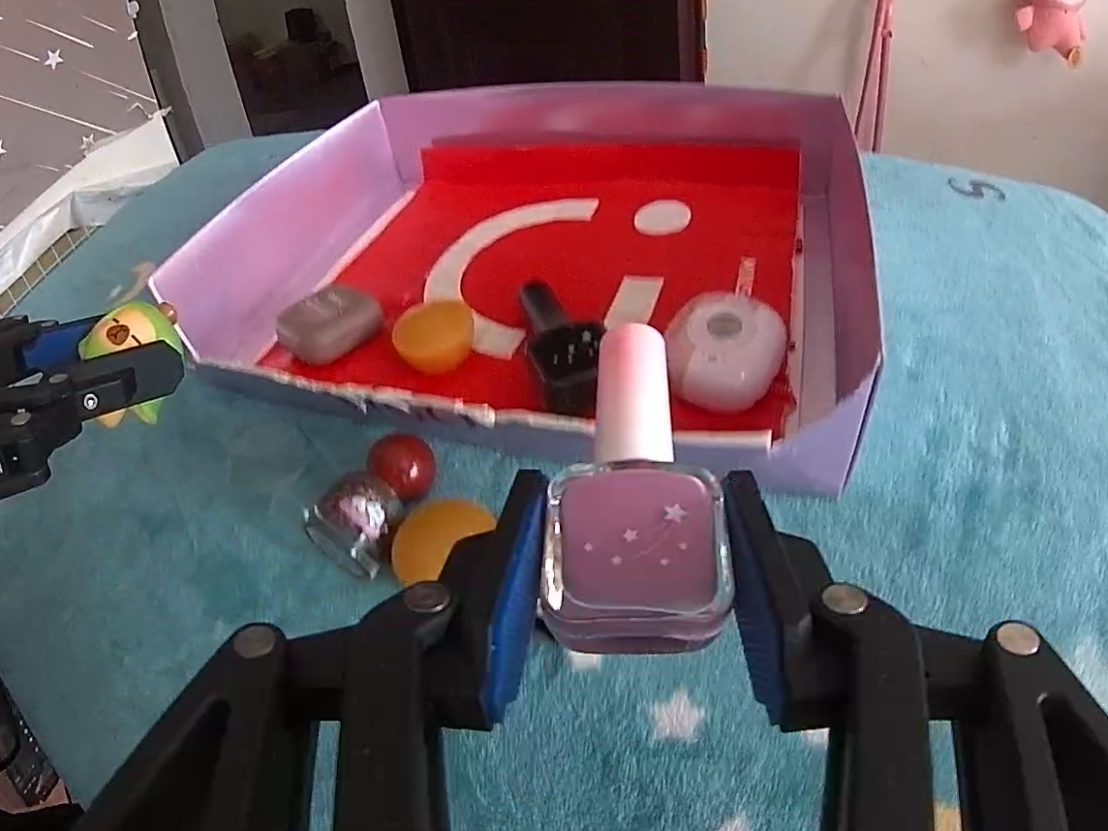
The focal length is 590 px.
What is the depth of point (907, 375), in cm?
22.9
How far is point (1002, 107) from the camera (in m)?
1.02
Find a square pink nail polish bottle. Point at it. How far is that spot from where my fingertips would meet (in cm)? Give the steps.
Where the fingertips would meet: at (637, 500), depth ≈ 12.9 cm
Square pink nail polish bottle: at (635, 555), depth ≈ 10.0 cm
Ahead = object depth - fingertip depth = 10.0 - 12.9 = -2.9 cm
Right of the fingertips ≈ 0.0 cm
Down from the fingertips ≈ 0.2 cm
Total distance = √(ahead² + right² + down²) = √((-2.9)² + 0.0² + 0.2²) = 2.9 cm
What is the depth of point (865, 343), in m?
0.17
